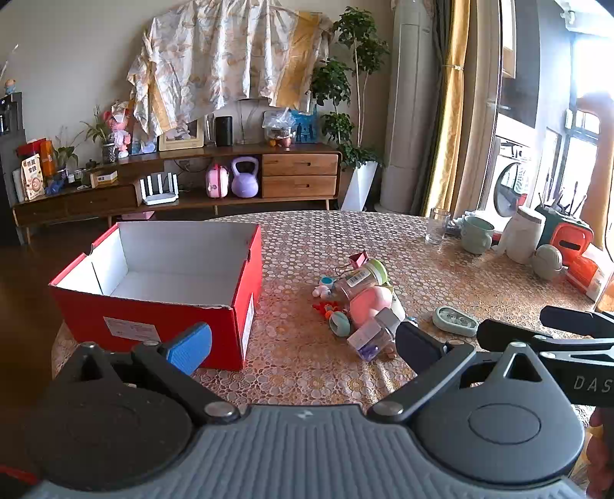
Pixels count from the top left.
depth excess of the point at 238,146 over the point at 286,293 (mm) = 1361
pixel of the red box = 153,291
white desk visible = False
